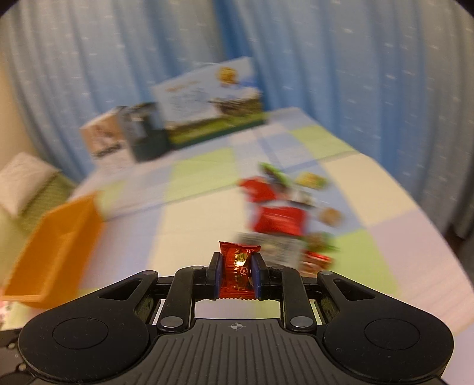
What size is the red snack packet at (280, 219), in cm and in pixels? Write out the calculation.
Real size: about 5.6 cm
Edge pixels: (258, 218), (304, 222)
Apparent size = sqrt((304 - 258)^2 + (222 - 218)^2) = 46 px
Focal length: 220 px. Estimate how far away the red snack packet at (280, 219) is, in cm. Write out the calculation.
Depth = focal length * real size / apparent size = 220 * 5.6 / 46 = 26.8 cm
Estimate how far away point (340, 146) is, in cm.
40.3
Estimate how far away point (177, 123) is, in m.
0.570
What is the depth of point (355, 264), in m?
0.211
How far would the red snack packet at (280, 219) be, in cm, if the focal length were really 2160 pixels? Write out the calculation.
Depth = focal length * real size / apparent size = 2160 * 5.6 / 46 = 263.0 cm
